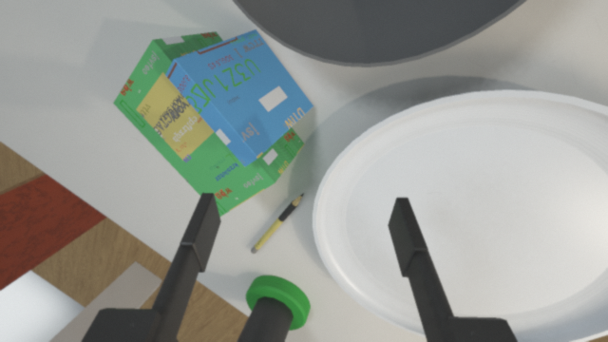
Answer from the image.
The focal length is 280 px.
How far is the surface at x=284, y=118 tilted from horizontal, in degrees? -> 78°.
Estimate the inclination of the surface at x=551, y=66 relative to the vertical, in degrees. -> 90°.
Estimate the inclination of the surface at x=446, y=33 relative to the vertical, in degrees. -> 22°.
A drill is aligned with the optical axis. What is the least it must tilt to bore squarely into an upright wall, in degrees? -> 55°.
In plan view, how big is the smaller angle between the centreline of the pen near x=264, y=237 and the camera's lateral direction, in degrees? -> 57°.
